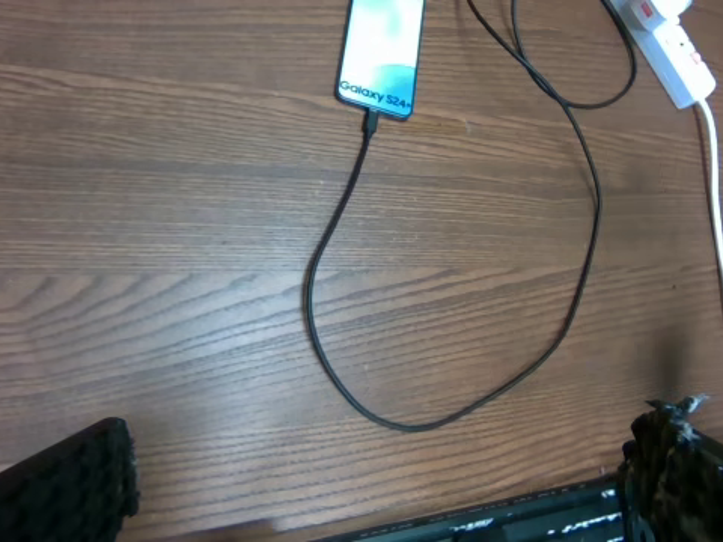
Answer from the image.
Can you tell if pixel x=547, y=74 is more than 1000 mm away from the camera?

No

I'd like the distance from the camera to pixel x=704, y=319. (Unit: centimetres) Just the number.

54.5

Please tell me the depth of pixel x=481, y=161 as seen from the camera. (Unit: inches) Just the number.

19.2

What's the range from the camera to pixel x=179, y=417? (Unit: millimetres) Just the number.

351

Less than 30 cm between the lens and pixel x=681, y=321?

No

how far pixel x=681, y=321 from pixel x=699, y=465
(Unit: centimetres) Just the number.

54.7

